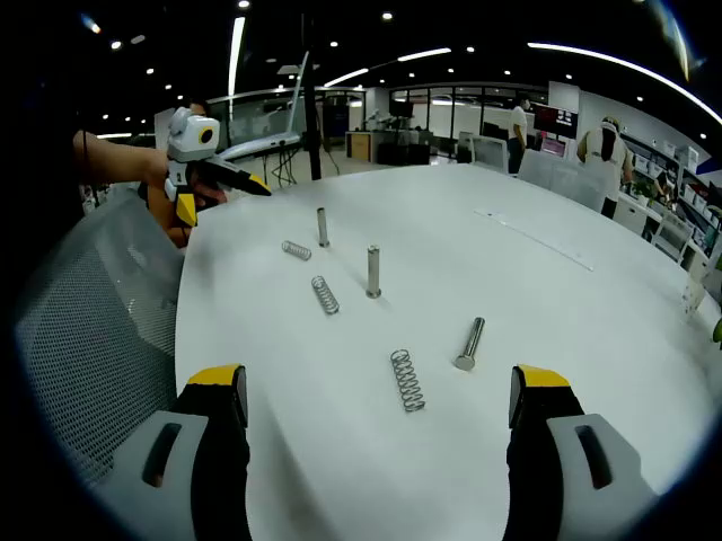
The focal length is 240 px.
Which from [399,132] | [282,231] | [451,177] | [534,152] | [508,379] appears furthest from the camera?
[399,132]

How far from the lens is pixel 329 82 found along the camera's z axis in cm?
465.0

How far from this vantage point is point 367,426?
0.453ft

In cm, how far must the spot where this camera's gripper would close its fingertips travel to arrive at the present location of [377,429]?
5.2

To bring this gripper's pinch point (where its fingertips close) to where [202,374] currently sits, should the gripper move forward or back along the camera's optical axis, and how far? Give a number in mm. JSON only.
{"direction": "back", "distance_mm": 56}

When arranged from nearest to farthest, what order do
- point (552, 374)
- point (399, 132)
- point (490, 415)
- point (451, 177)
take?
point (552, 374)
point (490, 415)
point (451, 177)
point (399, 132)

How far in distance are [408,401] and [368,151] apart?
17.053 ft

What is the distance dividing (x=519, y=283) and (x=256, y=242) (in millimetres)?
392

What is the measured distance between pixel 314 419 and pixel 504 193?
0.776 m

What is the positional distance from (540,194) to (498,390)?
0.880m

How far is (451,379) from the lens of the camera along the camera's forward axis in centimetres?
16.9

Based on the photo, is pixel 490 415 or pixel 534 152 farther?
pixel 534 152

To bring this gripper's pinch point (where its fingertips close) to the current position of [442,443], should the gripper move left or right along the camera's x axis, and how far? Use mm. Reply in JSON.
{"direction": "right", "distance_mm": 45}

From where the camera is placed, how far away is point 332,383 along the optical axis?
167 millimetres

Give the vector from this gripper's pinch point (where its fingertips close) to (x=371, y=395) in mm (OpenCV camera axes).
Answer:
(-3, 35, 35)

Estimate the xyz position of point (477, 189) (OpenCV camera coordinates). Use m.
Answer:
(0.325, -0.231, 0.649)

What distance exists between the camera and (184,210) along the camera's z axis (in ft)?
0.664

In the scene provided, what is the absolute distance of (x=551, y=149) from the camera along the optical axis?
2.276 meters

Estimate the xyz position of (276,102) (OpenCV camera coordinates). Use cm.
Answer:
(-220.7, -386.7, 434.8)

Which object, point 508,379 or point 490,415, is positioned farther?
point 508,379

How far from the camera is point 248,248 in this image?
336 millimetres

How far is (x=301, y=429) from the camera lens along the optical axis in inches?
5.22

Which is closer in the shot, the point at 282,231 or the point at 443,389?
the point at 443,389

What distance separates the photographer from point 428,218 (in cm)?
43.7

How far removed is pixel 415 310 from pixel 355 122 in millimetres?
6303

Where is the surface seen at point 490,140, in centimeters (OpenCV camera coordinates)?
(127.9, -134.5, 207.2)

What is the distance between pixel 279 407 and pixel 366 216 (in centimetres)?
35.2
